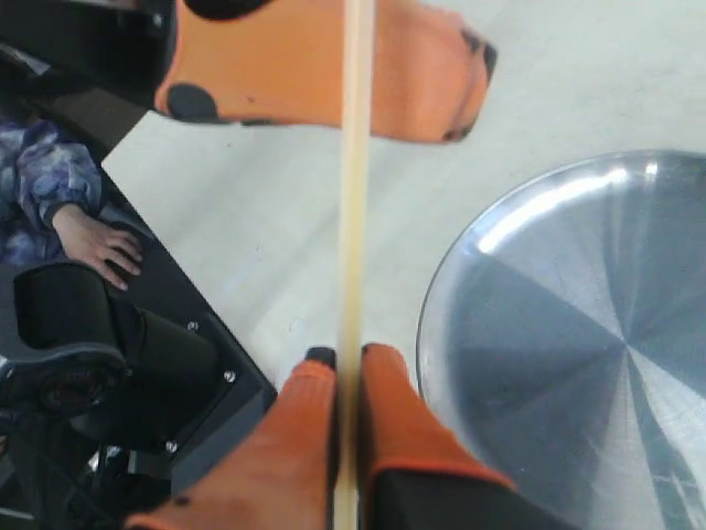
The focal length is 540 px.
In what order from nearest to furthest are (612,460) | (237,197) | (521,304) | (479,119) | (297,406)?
(297,406) → (612,460) → (521,304) → (479,119) → (237,197)

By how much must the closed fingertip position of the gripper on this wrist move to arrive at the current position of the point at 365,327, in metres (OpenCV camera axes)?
(0.012, 0.035, 0.305)

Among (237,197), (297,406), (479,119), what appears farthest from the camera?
(237,197)

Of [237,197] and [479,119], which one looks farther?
[237,197]

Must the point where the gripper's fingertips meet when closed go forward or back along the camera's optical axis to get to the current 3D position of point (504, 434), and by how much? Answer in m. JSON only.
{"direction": "forward", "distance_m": 0.215}

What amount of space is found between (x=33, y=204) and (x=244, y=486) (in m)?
1.190

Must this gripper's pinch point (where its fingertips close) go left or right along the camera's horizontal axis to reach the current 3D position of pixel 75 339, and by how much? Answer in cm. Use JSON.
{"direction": "left", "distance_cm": 16.8}

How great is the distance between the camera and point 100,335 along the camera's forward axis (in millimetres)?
351

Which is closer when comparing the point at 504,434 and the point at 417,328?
the point at 504,434

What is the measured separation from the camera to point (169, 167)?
689 millimetres

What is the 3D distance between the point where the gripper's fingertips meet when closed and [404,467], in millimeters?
49

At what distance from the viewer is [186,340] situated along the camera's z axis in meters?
0.434

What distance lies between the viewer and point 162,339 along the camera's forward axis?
0.410m

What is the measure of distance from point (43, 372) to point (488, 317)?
0.280m

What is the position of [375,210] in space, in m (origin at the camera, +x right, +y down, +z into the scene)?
(0.021, -0.027, 0.476)

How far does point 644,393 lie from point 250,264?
0.348 meters

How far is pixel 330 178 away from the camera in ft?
1.726

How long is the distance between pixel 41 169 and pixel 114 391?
91.5 cm

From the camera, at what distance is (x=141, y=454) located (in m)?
0.435

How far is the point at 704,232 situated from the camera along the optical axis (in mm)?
329

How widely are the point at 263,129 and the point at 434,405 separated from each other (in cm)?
38.7

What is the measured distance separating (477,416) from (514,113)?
245 millimetres

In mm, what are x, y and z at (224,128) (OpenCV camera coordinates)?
(-155, -138, 667)

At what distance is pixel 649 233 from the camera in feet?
1.135

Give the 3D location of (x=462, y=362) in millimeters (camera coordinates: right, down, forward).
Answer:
(75, 82, 367)

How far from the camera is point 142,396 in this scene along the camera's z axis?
399 mm

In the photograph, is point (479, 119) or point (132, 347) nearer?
point (132, 347)
